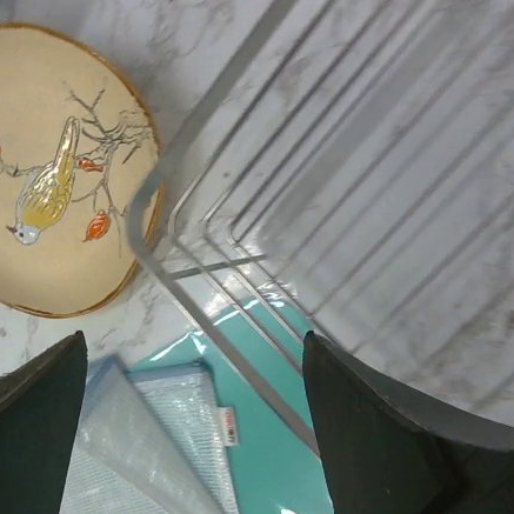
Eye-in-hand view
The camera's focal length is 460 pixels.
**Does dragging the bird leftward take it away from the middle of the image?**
yes

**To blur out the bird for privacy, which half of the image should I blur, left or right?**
left

